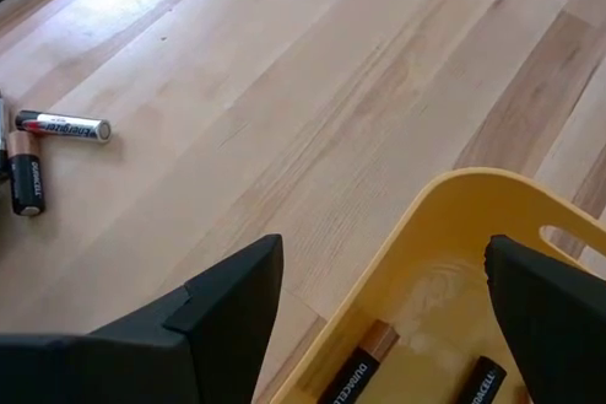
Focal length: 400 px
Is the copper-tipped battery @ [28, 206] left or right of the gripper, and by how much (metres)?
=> It's 0.185 m to the left.
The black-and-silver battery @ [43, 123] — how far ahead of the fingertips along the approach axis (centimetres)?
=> About 13.1 cm.
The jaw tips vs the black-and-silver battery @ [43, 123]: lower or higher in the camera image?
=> In the camera image, the jaw tips appear lower than the black-and-silver battery @ [43, 123].
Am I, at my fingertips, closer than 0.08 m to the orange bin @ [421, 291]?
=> no
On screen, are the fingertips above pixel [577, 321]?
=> Yes.
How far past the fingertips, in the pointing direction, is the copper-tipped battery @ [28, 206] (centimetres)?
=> 9.8 cm in the pointing direction.
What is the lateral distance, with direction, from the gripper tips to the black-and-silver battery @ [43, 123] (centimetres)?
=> Maybe 19.1 cm to the left.
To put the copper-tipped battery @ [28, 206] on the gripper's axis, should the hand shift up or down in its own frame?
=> It's down in the gripper's frame.
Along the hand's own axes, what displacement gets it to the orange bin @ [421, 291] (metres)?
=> Shift 0.026 m to the right, 0.069 m down and 0.082 m forward.
